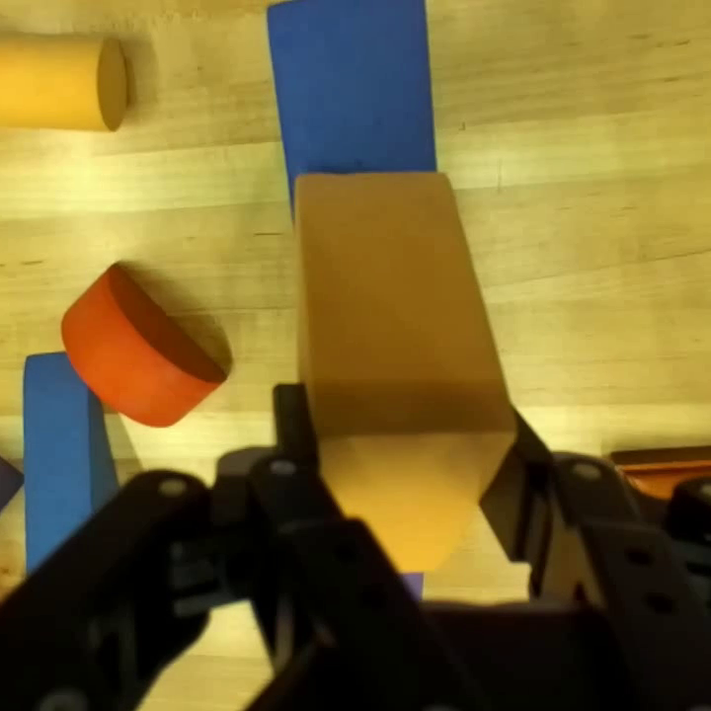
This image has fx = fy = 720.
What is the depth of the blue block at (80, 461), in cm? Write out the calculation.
Real span ≈ 4.3 cm
Endpoints: (24, 463), (112, 460)
Span in pixels = sqrt((112 - 24)^2 + (463 - 460)^2) = 88 px
Distance = focal length * real span / span in pixels = 720 * 4.3 / 88 = 35.2 cm
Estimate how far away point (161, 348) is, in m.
0.328
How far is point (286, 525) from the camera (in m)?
0.103
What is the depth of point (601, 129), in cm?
30.2
